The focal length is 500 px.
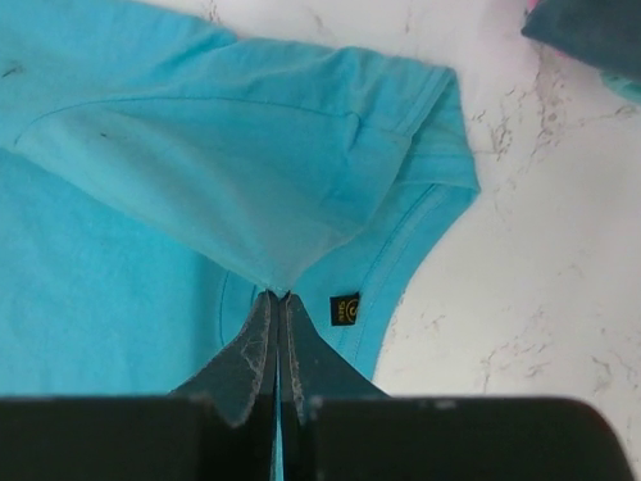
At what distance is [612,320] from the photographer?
0.30m

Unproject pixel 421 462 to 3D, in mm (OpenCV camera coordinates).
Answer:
(6, 14, 32)

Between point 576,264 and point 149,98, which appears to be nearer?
point 149,98

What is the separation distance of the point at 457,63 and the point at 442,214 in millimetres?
85

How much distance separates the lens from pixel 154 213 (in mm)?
233

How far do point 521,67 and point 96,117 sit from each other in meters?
0.23

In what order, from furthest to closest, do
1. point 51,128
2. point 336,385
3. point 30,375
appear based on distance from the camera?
point 30,375
point 51,128
point 336,385

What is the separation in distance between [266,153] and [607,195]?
195mm

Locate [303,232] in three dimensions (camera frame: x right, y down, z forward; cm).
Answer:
(-0.9, -0.4, 25.9)

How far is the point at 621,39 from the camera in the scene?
21.0 centimetres

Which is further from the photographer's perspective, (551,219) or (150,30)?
(551,219)

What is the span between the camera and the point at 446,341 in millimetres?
290

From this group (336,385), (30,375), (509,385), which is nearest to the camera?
(336,385)

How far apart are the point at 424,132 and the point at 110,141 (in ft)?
0.54

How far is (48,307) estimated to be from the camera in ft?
0.87

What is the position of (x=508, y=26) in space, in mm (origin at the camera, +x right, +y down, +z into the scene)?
(105, -120, 285)

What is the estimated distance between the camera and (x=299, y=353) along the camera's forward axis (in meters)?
0.10

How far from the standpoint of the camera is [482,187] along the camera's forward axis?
288 millimetres

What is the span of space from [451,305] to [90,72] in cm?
23.6

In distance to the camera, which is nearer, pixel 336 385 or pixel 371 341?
pixel 336 385

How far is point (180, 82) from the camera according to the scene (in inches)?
10.00

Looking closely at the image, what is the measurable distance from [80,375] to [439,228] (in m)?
0.22

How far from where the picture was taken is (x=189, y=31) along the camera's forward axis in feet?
0.85
